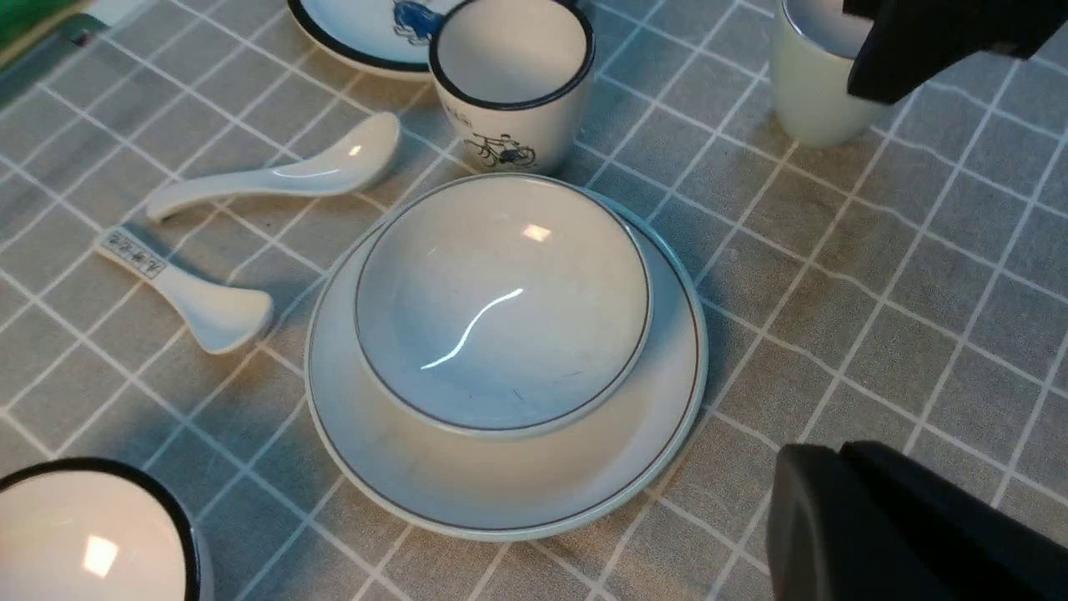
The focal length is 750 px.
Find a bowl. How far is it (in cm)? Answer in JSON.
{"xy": [506, 289], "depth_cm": 36.7}
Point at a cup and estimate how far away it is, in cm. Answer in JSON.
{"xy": [510, 44], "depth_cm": 36.4}
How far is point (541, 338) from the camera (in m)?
0.35
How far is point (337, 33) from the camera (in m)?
0.44
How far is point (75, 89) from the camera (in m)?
0.45
